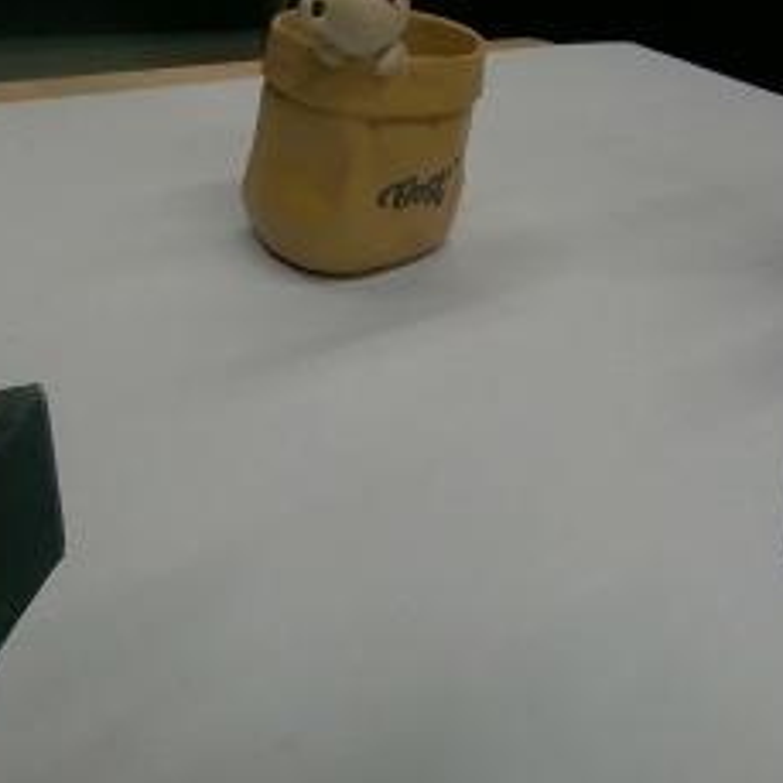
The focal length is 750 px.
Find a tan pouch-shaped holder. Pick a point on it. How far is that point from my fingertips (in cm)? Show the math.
Where the fingertips would meet: at (413, 426), depth ≈ 11.4 cm
Tan pouch-shaped holder: at (357, 162), depth ≈ 24.5 cm
Forward = object depth - fingertip depth = 24.5 - 11.4 = 13.1 cm
Right of the fingertips ≈ -0.7 cm
Down from the fingertips ≈ -7.9 cm
Straight-line distance = sqrt(forward^2 + right^2 + down^2) = sqrt(13.1^2 + (-0.7)^2 + (-7.9)^2) = 15.3 cm
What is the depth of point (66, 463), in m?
0.188
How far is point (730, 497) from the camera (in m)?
0.202
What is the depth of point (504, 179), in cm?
36.6
